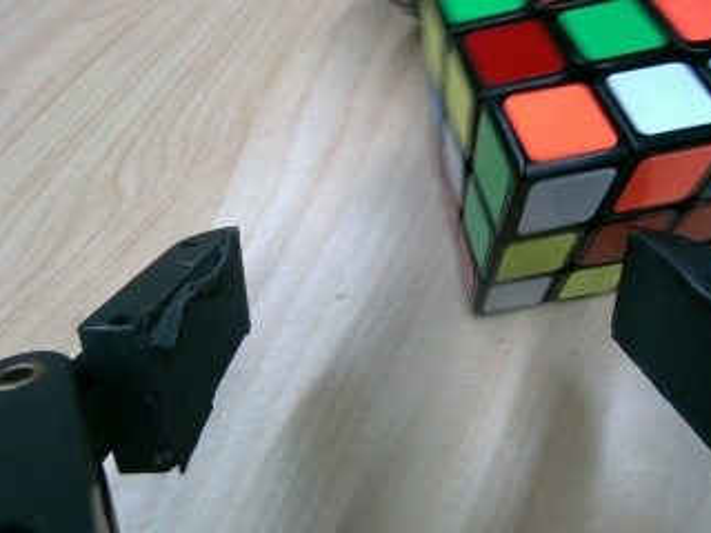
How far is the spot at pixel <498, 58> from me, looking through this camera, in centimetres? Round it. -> ~8 centimeters
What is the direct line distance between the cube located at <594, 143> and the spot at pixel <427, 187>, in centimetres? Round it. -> ~8 centimeters
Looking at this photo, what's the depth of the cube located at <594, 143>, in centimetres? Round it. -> ~7 centimeters
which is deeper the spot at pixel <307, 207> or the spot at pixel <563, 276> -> The spot at pixel <307, 207>
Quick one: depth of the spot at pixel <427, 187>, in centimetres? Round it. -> ~14 centimeters
